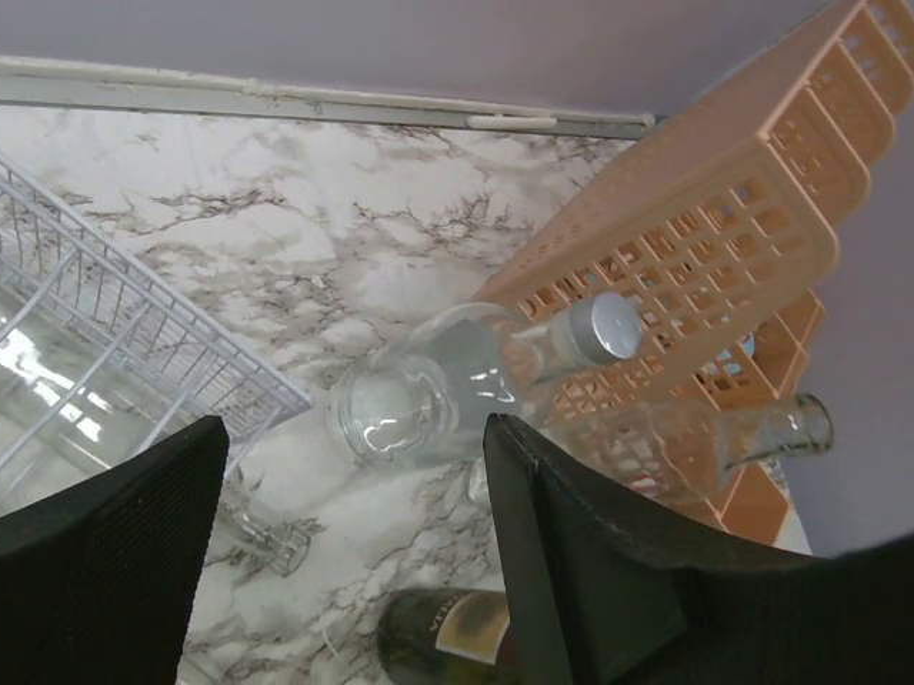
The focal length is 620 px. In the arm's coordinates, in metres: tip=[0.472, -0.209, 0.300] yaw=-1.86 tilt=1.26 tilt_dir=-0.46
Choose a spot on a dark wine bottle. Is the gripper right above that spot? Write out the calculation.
Dark wine bottle: at (443, 627)
Going straight down, the gripper lands at: (158, 519)
Error right in the image ≈ 0.158 m
Error up in the image ≈ -0.064 m
Image right, in the arm's axes = (cos(yaw), sin(yaw)) = (cos(-1.86), sin(-1.86)) = (-0.285, -0.958)
Image up, in the arm's axes = (-sin(yaw), cos(yaw)) = (0.958, -0.285)
Move = error right × image right + error up × image up = 0.158 × (-0.285, -0.958) + (-0.064) × (0.958, -0.285) = (-0.106, -0.133) m
Target = tip + move = (0.472, -0.209) + (-0.106, -0.133) = (0.366, -0.342) m
Distance to move = √((-0.106)² + (-0.133)²) = 0.170 m
Lined up (within 0.02 m)? 0.170 ≥ 0.02, so no
